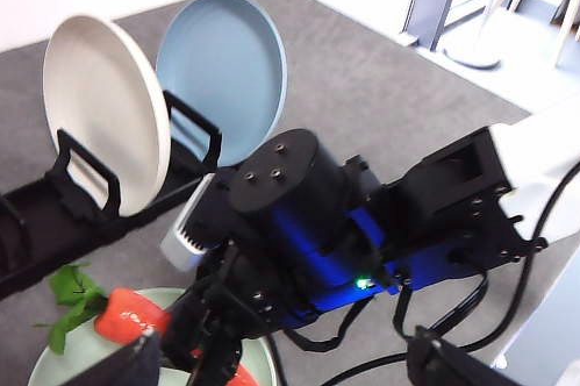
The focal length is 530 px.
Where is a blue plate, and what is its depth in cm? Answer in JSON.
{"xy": [222, 55], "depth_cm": 64.5}
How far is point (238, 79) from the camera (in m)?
0.640
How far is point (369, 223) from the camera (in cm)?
29.8
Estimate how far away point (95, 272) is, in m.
0.549
